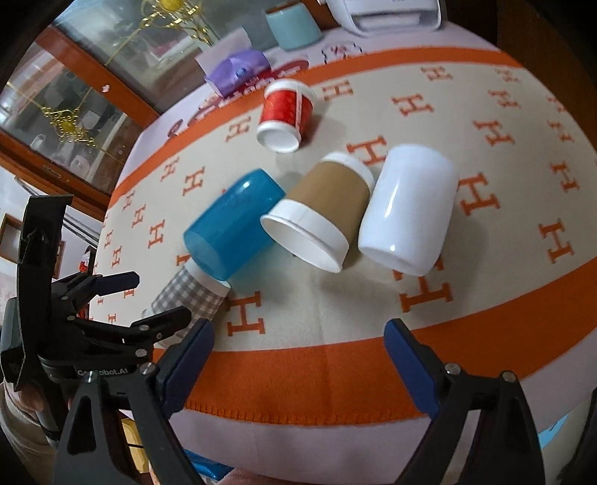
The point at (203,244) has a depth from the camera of 19 cm.
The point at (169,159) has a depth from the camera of 40 cm.
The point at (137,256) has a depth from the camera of 33 cm.
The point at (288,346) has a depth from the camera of 19 cm.
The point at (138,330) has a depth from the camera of 12 cm.
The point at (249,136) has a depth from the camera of 31 cm.
